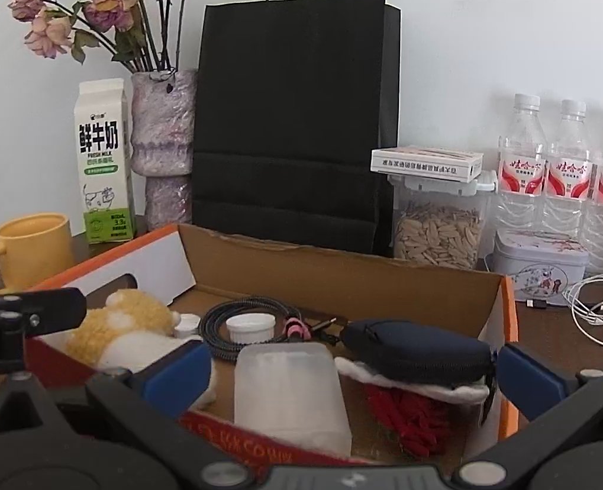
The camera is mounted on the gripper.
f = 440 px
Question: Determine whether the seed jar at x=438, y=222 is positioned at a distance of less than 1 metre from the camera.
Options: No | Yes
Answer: Yes

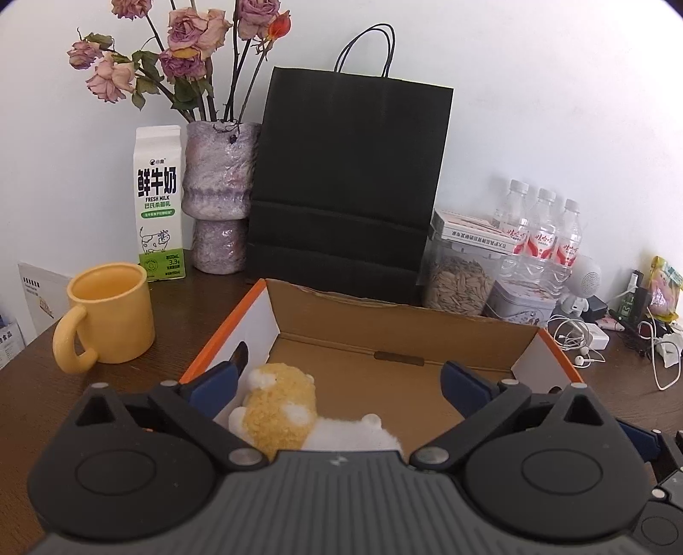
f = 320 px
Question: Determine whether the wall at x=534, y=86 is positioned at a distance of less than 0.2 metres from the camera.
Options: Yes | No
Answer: No

